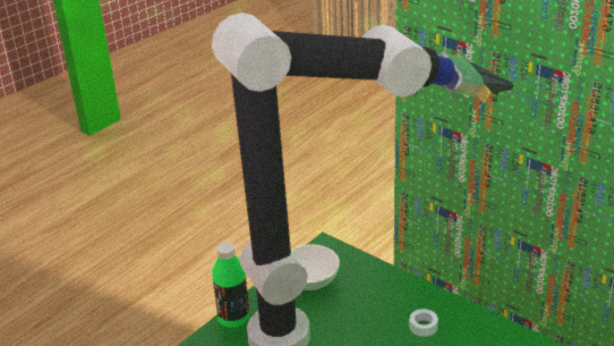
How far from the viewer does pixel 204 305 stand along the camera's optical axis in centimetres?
281.4

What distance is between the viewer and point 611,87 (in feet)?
5.074

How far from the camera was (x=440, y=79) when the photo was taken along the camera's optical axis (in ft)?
4.634

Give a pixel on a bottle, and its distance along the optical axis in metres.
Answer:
(230,287), 1.555 metres

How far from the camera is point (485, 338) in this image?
155.2 centimetres

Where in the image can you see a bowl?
(317, 264)

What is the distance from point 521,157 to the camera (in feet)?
5.725

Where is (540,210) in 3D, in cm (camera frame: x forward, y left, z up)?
(177.5, -46.3, -7.4)

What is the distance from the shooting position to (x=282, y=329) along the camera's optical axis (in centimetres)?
152.3

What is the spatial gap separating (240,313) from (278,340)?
104 mm

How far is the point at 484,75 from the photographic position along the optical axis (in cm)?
147.7

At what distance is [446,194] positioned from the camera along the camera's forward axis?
1.924 m

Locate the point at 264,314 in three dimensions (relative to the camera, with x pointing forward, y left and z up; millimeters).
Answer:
(1511, 70, -235)

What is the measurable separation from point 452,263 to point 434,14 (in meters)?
0.588
